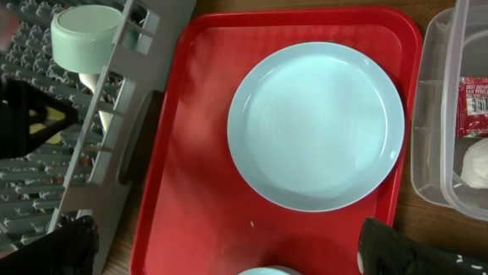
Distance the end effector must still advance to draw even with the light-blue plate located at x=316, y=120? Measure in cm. 21.2 cm.
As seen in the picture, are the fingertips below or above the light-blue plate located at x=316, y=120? Below.
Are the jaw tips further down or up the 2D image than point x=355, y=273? Up.
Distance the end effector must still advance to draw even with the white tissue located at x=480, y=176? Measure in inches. 4.4 in.
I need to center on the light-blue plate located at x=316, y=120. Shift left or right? Right.
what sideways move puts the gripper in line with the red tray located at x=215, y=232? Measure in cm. 1.8 cm to the left.
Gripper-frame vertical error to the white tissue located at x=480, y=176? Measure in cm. 5.3 cm down.
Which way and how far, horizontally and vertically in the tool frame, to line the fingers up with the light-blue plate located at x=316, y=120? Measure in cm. 9.7 cm to the right, 4.7 cm down.
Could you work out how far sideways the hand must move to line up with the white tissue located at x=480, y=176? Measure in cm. 20.2 cm to the right.
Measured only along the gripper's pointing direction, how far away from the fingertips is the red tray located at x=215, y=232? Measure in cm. 18.6 cm.
